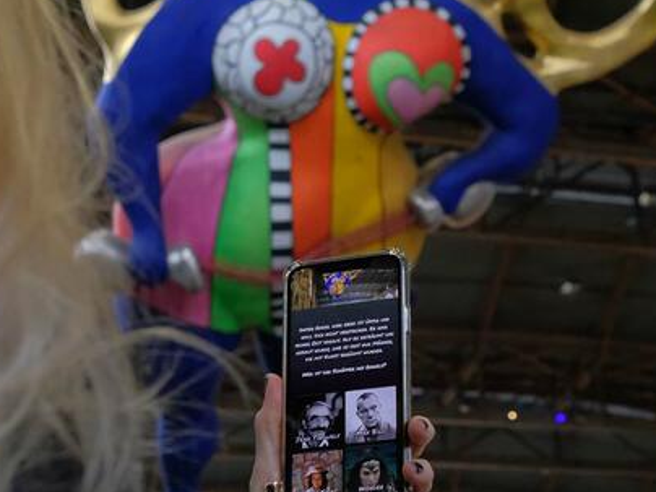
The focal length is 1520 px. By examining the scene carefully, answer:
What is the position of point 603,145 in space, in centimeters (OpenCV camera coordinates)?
(307, -113, 1680)

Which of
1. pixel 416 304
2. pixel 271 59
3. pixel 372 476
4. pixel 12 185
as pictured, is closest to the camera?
pixel 12 185

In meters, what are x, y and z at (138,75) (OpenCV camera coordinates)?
(-0.56, -0.51, 4.62)

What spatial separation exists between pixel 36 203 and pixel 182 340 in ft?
0.81

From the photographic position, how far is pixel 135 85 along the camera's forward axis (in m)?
4.62

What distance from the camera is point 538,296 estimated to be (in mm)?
22548

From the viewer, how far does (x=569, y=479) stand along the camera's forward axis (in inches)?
1159

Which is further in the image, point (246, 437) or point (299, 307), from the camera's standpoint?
point (246, 437)

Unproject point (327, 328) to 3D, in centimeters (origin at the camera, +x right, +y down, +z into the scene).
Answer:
(0, 11, 193)

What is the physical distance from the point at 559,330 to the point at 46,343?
899 inches

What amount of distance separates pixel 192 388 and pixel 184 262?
407 mm

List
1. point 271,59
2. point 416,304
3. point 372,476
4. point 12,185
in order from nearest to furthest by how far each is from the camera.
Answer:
point 12,185, point 372,476, point 271,59, point 416,304

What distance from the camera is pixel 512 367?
24.2 meters

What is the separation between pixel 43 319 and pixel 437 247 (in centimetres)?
2048

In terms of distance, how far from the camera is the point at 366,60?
4.65 metres

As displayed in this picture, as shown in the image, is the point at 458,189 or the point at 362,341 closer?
the point at 362,341

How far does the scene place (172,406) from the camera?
15.2 ft

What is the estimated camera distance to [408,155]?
5.01 m

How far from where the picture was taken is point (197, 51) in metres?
4.66

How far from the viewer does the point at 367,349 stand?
1.89m

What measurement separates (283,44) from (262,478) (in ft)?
9.67

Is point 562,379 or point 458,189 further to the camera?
point 562,379

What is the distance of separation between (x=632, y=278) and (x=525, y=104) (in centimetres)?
1779
